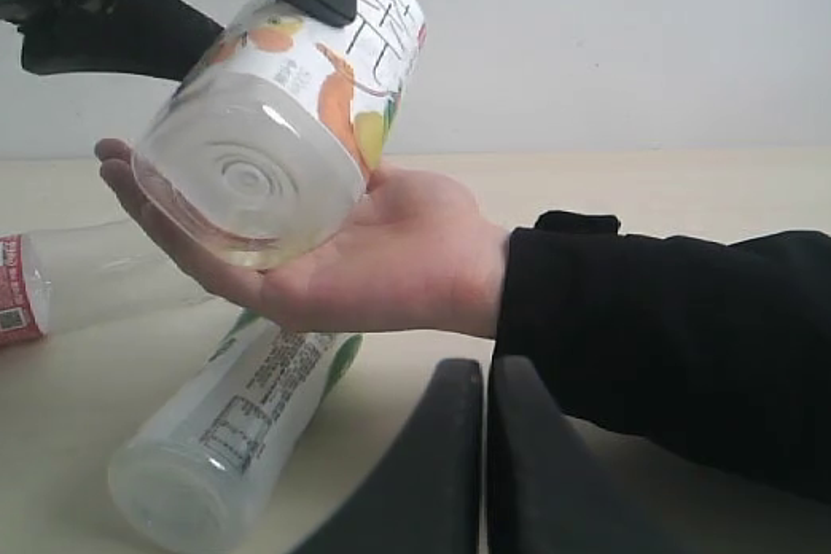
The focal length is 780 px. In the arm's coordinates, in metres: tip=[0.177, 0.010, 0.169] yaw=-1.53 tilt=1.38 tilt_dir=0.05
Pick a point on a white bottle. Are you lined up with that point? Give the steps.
White bottle: at (195, 475)
Where the gripper would land if it went straight down: below the picture
Offset right in the picture ≈ -0.116 m
Offset up in the picture ≈ 0.119 m
Picture right, in the arm's axes = (cos(yaw), sin(yaw)) = (cos(-1.53), sin(-1.53)) = (0.041, -0.999)
Picture up, in the arm's axes = (-sin(yaw), cos(yaw)) = (0.999, 0.041)
Move = offset right * picture right + offset up * picture up = -0.116 * (0.041, -0.999) + 0.119 * (0.999, 0.041) = (0.114, 0.121) m
New position = tip + move = (0.177, 0.010) + (0.114, 0.121) = (0.291, 0.131) m
Length of the move = sqrt(0.114^2 + 0.121^2) = 0.166 m
Lined up (within 0.02 m)? 0.166 >= 0.02, so no
